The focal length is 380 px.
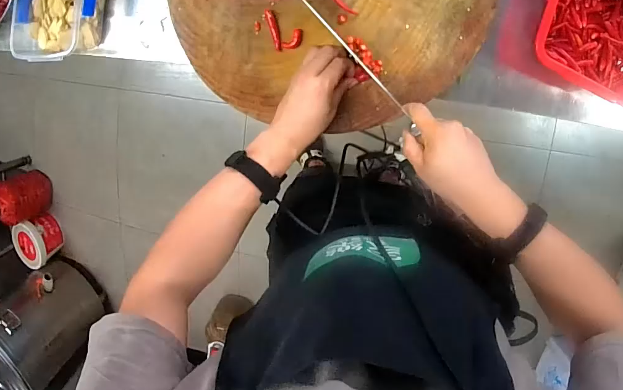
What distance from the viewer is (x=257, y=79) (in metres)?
0.486

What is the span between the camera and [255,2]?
45.8 centimetres

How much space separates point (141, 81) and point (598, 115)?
5.040 feet

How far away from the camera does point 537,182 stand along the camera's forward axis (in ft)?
4.586

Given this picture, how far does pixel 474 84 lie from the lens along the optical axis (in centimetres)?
54.1

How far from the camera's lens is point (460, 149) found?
367 mm

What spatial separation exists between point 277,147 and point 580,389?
1.297 feet

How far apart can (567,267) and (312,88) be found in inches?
13.14

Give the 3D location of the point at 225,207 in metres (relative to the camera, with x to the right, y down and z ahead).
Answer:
(-0.090, 0.014, 0.390)

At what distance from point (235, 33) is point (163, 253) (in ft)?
0.967

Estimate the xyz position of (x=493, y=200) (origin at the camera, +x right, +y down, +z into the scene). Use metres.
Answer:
(0.182, 0.009, 0.354)

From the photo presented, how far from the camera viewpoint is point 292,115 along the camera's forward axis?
0.427 meters

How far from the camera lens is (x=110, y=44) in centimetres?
58.7

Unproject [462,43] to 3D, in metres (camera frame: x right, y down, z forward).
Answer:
(0.194, -0.196, 0.438)

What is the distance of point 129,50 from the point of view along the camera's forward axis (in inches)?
22.92

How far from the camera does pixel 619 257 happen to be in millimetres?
1469
